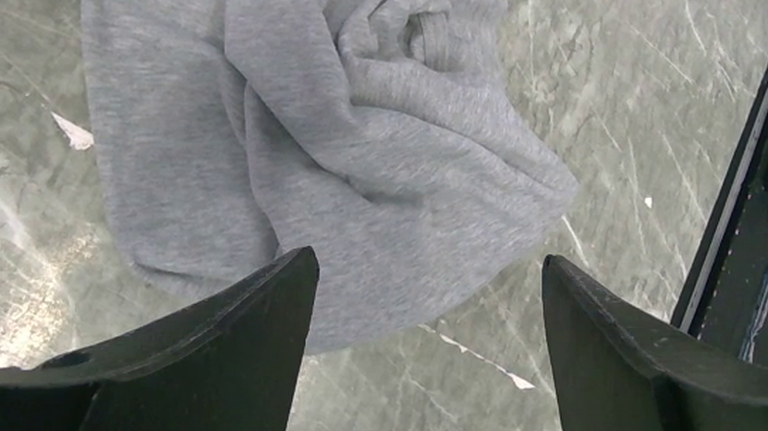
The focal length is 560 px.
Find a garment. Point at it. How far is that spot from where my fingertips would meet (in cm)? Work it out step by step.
Where the fingertips would meet: at (427, 264), depth ≈ 14.9 cm
Garment: at (296, 82), depth ≈ 24.9 cm
Ahead = object depth - fingertip depth = 24.9 - 14.9 = 10.0 cm
Right of the fingertips ≈ -6.3 cm
Down from the fingertips ≈ -7.0 cm
Distance = √(ahead² + right² + down²) = √(10.0² + (-6.3)² + (-7.0)²) = 13.7 cm
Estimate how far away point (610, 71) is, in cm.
42.7
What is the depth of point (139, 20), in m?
0.270
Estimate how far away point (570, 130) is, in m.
0.407
